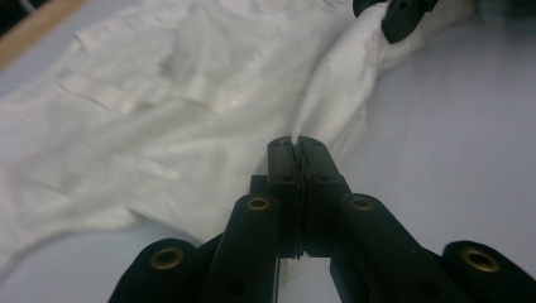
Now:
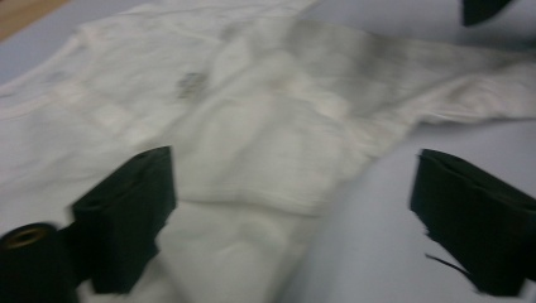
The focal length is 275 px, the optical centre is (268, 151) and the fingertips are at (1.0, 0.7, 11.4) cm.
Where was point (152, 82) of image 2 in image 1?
[138, 66]
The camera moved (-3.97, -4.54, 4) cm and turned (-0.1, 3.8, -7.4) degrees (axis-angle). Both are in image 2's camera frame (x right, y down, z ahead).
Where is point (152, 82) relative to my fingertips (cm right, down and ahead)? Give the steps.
Same point in image 1: (138, 66)
Lens distortion: small
Corrected for the turn = (138, 66) rotated by (0.1, -3.8, 7.4) degrees = (128, 45)
Disparity in y = 45 - 82 = -37 px
Pixels from centre = 45 - 151 = -106 px
Depth = (focal length * move down - pixels from centre * move ahead) / disparity = (275 * (-4.54) - (-106) * 4) / (-37) = (-1248.5 - (-424)) / (-37) = -824.5 / (-37) = 22.3 cm
Right of the camera = (x - centre x) * depth / focal length = (152 - 268) * 22.3 / 275 = -9.4 cm
Down from the camera = (y - centre y) * depth / focal length = (82 - 151) * 22.3 / 275 = -5.6 cm
Offset = (right, down, depth) - fingertips = (-9.4, -5.6, 22.3) - (1.0, 0.7, 11.4) = (-10.4, -6.3, 10.9) cm
Is that point where the fingertips would close? no
